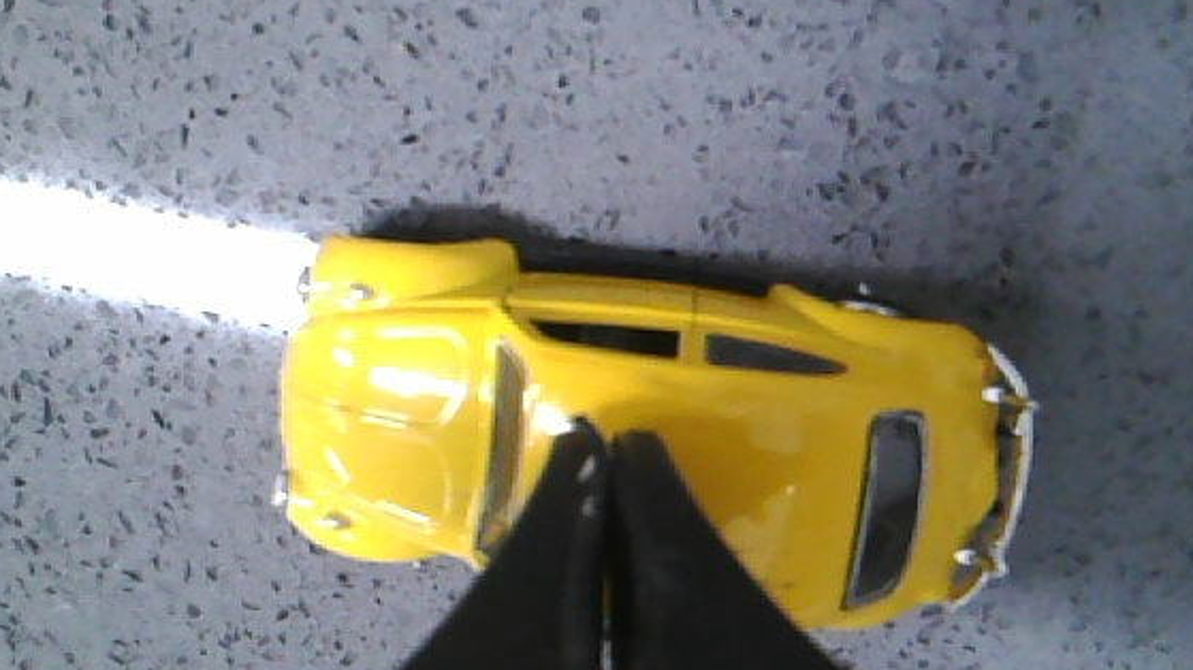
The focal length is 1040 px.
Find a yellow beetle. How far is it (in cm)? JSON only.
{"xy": [850, 440], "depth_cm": 13.6}
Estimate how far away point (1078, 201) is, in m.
0.160
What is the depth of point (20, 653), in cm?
17.9
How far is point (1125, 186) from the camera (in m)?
0.159
